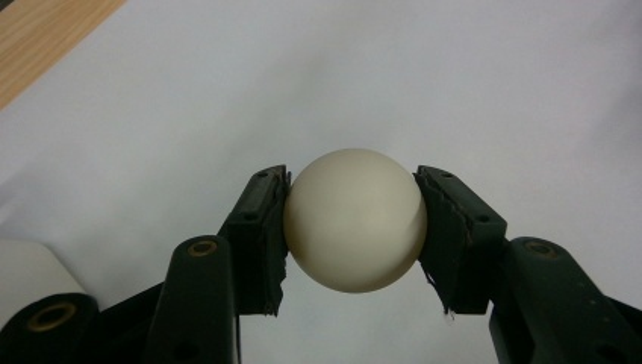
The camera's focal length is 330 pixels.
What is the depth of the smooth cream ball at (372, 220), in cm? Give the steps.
Real size ~ 4.0 cm
Endpoints: (283, 220), (426, 220)
Size in the image = 426 - 283 = 143 px
Depth = focal length * real size / size in the image = 330 * 4.0 / 143 = 9.2 cm
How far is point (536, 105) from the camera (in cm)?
25.3
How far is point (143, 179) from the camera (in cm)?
24.6
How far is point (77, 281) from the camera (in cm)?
23.3
